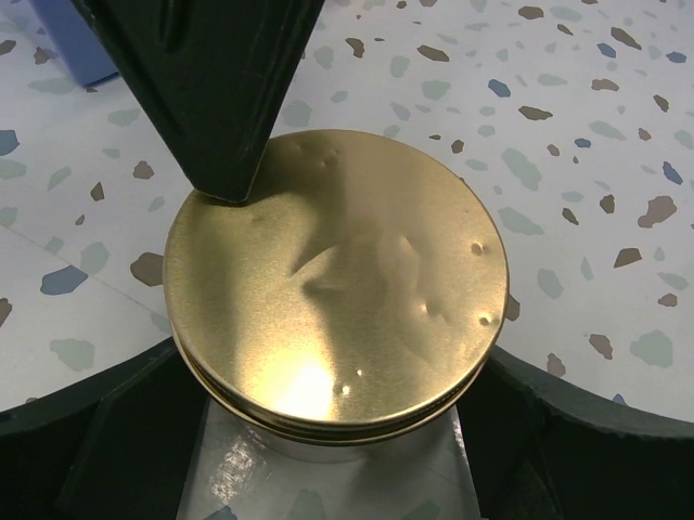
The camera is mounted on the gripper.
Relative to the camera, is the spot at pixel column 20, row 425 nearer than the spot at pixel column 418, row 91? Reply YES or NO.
YES

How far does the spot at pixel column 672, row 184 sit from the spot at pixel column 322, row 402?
23.5cm

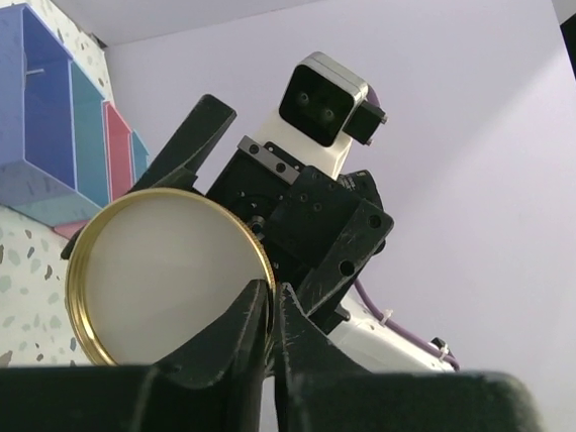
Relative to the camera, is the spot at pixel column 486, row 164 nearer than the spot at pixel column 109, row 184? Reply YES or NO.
NO

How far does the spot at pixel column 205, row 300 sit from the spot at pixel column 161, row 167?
8.2cm

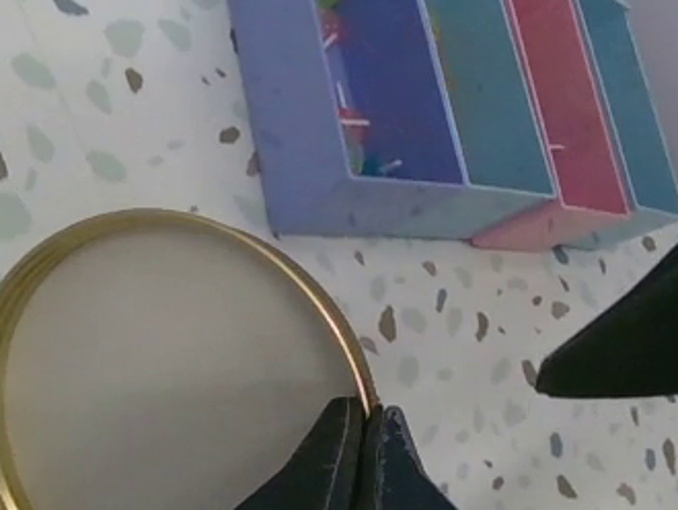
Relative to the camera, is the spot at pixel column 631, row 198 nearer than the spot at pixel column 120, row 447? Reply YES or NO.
NO

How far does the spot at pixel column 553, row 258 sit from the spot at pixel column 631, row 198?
7.3cm

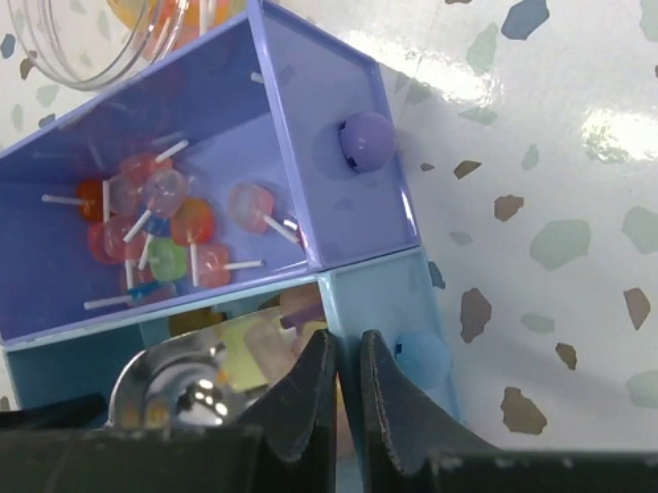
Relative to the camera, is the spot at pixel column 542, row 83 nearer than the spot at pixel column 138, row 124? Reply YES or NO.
YES

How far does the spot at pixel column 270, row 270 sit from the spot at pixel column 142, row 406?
7.8cm

